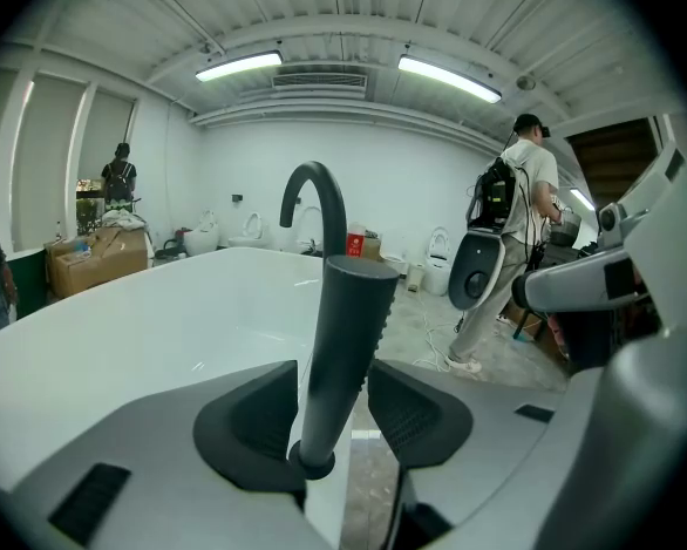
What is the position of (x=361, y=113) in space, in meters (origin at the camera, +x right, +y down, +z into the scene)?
(0.339, -2.735, 2.393)

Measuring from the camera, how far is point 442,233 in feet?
10.601

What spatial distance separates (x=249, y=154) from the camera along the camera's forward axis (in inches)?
117.62

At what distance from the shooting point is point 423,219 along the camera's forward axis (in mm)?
3220

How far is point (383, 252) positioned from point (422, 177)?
1.632 m

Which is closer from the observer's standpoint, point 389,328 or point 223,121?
point 389,328

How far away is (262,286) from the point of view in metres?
1.077

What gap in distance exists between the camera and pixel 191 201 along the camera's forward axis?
312.0 centimetres

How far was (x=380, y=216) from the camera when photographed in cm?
324.7

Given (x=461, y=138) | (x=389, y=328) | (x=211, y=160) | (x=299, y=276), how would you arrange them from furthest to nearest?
1. (x=211, y=160)
2. (x=461, y=138)
3. (x=389, y=328)
4. (x=299, y=276)

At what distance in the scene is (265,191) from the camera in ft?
10.519

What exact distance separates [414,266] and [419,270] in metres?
0.099

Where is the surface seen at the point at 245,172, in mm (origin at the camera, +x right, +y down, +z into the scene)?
(-2016, -2127, 3102)

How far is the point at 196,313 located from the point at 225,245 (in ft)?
11.767

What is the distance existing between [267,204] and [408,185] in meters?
2.769

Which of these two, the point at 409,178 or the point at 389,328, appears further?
the point at 409,178

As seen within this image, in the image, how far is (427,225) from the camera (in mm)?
3249

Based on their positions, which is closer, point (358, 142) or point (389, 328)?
point (389, 328)

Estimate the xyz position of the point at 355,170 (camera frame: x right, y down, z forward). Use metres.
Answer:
(0.243, -1.936, 3.032)

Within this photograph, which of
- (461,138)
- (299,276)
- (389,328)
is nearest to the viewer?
(299,276)

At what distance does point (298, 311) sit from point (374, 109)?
330.5 centimetres

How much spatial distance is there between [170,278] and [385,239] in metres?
3.229

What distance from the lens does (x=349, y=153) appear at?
2.938m
